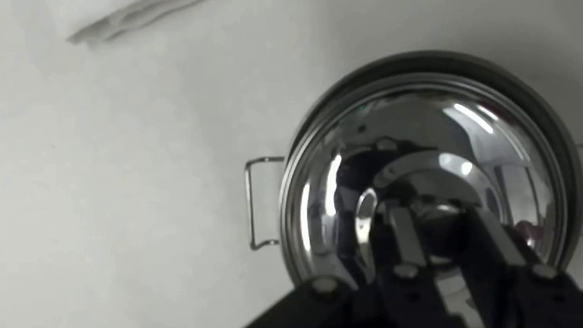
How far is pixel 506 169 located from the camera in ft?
0.58

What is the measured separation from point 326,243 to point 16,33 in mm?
161

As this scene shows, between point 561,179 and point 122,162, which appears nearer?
point 561,179

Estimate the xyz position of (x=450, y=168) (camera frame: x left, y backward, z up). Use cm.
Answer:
(-5.2, -17.8, -0.1)

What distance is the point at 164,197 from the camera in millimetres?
240

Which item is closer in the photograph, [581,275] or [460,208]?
[460,208]

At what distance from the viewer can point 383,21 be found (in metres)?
0.21

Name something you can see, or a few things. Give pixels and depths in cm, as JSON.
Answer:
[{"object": "lid", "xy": [344, 145], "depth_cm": 18.4}]

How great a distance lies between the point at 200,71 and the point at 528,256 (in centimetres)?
14.7

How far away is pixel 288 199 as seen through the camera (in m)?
0.19

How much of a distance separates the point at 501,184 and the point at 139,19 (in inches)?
5.92

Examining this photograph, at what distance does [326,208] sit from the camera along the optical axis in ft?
0.61

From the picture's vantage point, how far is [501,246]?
14.0cm

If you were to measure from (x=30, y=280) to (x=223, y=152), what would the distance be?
0.357 feet

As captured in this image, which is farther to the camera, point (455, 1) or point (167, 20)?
point (167, 20)

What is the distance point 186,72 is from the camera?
0.23m

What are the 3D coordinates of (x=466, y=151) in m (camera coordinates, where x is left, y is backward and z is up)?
(-0.057, -0.179, 0.004)

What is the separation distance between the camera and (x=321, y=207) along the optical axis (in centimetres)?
18.5
